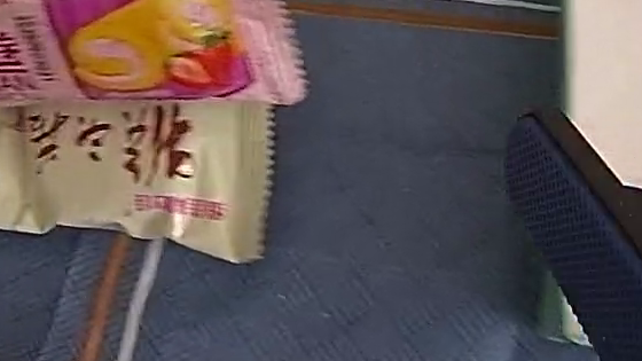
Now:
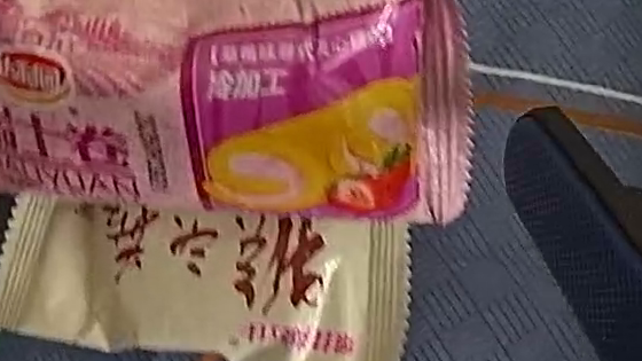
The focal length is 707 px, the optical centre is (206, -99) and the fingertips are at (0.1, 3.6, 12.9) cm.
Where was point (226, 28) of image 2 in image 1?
out of view
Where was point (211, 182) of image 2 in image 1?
[79, 68]
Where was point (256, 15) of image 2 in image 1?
out of view
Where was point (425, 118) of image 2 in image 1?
[241, 10]
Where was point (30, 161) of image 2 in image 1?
out of view
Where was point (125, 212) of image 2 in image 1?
[43, 118]
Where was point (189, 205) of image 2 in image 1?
[75, 95]
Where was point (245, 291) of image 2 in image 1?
[133, 169]
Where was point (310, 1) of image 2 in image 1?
out of view
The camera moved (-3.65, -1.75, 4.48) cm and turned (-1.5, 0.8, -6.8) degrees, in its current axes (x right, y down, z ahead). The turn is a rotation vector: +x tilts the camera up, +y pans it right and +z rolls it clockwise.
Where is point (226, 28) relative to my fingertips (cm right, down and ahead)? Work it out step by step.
Match in image 1: out of view, so can't triangulate
Depth by eye ≈ 11.2 cm
Right of the camera = (x - centre x) * depth / focal length = (226 - 206) * 11.2 / 707 = 0.3 cm
Down from the camera = (y - centre y) * depth / focal length = (28 - (-99)) * 11.2 / 707 = 2.0 cm
From the fingertips = (right, down, depth) - fingertips = (0.3, 2.0, 11.2) - (0.1, 3.6, 12.9) = (0.2, -1.6, -1.7) cm
Would closing now pinch that exact spot? no
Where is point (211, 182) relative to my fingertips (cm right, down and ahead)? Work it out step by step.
Match in image 1: (79, 68)
Lens distortion: large, but it has little effect on this depth
Without the rotation = (79, 68) rotated by (1.5, -0.8, 6.8) degrees = (52, 32)
Disparity in x = 52 - 211 = -159 px
Pixels from centre = 52 - 206 = -154 px
Depth = (focal length * move right - pixels from centre * move ahead) / disparity = (707 * (-3.65) - (-154) * 4.48) / (-159) = (-2580.55 - (-689.92)) / (-159) = -1890.63 / (-159) = 11.9 cm
Right of the camera ≈ 0.1 cm
Down from the camera ≈ 5.0 cm
From the fingertips = (right, down, depth) - fingertips = (0.1, 5.0, 11.9) - (0.1, 3.6, 12.9) = (0.0, 1.4, -1.0) cm
Would closing now pinch that exact spot? maybe
